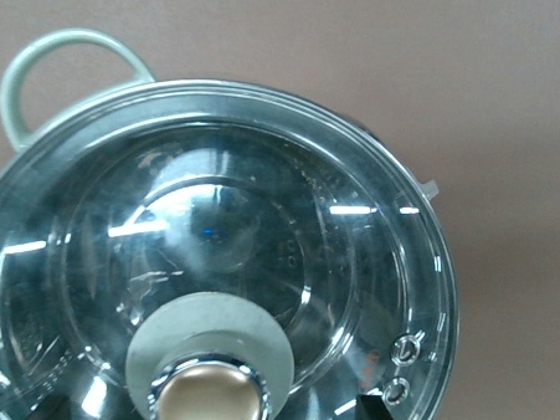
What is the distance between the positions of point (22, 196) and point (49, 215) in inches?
0.67

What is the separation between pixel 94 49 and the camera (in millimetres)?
322

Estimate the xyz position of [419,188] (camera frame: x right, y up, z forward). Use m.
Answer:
(0.062, 0.010, 0.220)

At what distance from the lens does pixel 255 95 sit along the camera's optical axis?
0.671 feet

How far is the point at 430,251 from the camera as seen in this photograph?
0.228 metres

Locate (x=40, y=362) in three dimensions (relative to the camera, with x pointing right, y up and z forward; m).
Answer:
(-0.128, -0.081, 0.244)

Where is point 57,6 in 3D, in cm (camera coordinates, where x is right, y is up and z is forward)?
(-14.9, 13.6, 31.4)

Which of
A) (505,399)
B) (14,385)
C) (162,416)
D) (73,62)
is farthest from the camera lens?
(505,399)

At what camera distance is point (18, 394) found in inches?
9.25

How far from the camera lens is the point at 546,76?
0.367 m

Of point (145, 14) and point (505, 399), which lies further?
point (505, 399)

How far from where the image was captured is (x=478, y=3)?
1.153 ft

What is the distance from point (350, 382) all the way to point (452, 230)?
0.179 m

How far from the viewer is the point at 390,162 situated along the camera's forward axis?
0.711ft

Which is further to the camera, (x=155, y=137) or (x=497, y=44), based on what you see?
(x=497, y=44)

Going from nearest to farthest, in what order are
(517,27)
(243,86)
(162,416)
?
(162,416) < (243,86) < (517,27)

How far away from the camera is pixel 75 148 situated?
0.212 meters

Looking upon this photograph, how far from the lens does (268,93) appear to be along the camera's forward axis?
0.674 ft

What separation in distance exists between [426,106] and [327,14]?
0.319ft

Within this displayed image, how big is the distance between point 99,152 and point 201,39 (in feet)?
0.483

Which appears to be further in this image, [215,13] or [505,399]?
[505,399]

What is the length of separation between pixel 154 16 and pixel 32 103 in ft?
0.340

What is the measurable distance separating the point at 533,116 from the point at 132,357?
0.333 meters
